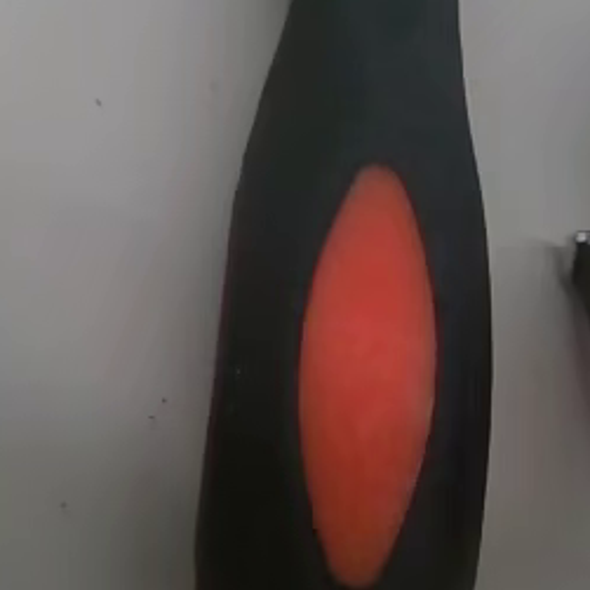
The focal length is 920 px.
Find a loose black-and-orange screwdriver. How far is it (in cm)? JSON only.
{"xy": [351, 309], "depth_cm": 8.0}
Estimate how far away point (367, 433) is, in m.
0.08
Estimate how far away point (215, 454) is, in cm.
8.5
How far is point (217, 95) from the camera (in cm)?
10.5
